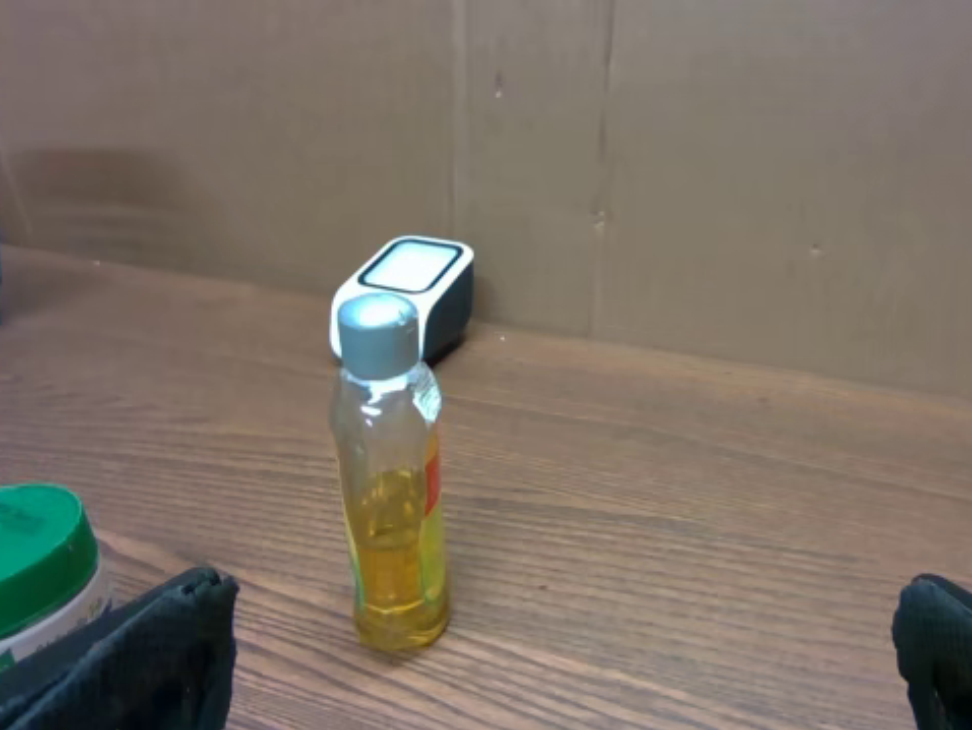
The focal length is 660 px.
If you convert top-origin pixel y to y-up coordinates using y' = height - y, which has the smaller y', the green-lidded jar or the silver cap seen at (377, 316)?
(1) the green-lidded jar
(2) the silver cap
1
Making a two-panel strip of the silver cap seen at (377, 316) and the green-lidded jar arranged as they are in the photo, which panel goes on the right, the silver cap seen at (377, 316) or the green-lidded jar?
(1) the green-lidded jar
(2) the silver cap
2
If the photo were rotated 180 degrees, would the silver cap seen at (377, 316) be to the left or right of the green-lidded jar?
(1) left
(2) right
1
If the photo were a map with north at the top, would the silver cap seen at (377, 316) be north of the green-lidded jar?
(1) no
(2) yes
2
